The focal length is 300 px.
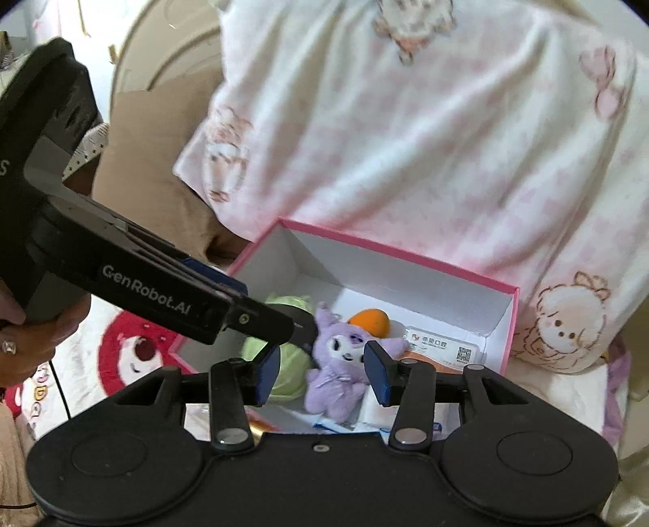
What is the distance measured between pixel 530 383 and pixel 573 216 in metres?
0.180

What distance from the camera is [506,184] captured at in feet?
0.678

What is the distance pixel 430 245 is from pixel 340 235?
0.300 feet

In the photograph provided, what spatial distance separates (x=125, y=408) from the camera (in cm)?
6.1

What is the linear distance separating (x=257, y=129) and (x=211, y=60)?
265 mm

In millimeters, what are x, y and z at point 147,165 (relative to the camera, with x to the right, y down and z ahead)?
(-296, -215, 448)

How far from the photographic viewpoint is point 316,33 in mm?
205

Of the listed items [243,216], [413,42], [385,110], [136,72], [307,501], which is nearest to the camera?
[307,501]

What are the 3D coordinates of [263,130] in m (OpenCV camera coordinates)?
(-0.055, -0.166, 0.290)

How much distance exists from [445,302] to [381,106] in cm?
19.9

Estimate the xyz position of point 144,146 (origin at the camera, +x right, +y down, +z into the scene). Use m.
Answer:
(-0.307, -0.253, 0.440)

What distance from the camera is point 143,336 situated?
15.53 inches

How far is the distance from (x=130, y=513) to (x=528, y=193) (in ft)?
0.931

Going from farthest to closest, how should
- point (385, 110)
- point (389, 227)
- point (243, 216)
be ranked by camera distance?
point (243, 216) → point (389, 227) → point (385, 110)

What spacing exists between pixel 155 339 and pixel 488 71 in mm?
490

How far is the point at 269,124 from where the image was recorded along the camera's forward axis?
0.929 ft

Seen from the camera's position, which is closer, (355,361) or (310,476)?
(310,476)

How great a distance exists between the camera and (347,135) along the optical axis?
26.6 cm

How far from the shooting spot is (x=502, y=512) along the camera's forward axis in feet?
0.110

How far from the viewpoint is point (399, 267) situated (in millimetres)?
291

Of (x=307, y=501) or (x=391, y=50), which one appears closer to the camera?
(x=307, y=501)

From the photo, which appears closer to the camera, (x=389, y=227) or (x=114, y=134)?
(x=389, y=227)

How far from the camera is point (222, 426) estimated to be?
0.202 feet
